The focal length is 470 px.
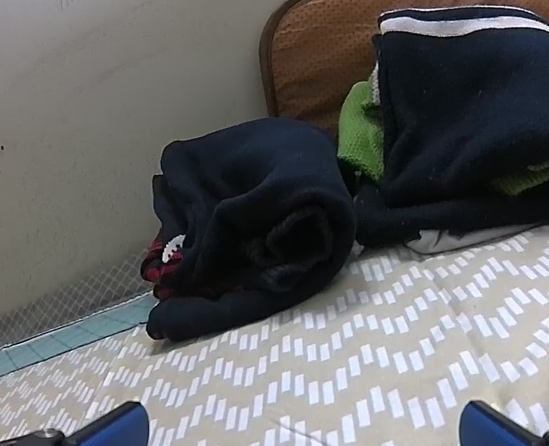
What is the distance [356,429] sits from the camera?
0.553ft

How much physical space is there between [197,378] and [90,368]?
102 millimetres

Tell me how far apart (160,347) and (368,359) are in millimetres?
140

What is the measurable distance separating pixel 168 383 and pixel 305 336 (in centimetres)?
7.9

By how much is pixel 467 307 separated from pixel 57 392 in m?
0.256

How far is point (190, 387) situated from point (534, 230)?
22.9 centimetres

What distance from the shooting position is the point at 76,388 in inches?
10.76

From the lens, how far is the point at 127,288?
404mm

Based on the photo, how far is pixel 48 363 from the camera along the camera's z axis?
325mm

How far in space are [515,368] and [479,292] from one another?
6.5cm

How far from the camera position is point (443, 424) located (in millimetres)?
156

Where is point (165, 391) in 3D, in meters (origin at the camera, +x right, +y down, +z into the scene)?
(-0.059, 0.087, 0.236)

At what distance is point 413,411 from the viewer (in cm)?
16.8

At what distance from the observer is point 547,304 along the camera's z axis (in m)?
0.200

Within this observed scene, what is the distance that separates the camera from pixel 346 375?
0.202 m

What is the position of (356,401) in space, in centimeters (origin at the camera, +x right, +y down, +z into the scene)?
(3.4, 7.3, 18.3)

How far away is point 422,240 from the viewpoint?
0.939ft

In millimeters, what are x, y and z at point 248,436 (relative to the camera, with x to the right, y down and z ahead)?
(-12, 88, 184)
